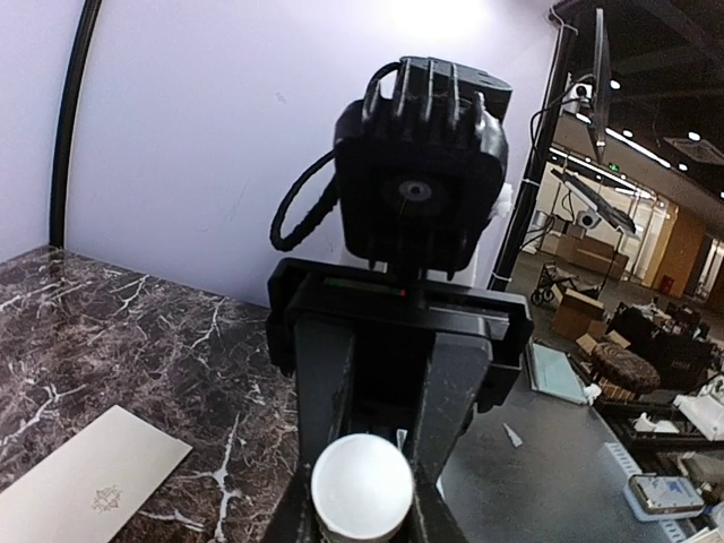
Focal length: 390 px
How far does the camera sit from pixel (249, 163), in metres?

0.720 meters

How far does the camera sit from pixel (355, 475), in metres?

0.070 meters

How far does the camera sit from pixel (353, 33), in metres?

0.638 meters

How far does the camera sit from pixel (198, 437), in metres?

0.376 meters

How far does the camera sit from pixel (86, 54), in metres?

0.639 meters

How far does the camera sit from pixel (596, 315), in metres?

3.131 meters

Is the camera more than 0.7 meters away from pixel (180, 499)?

nope

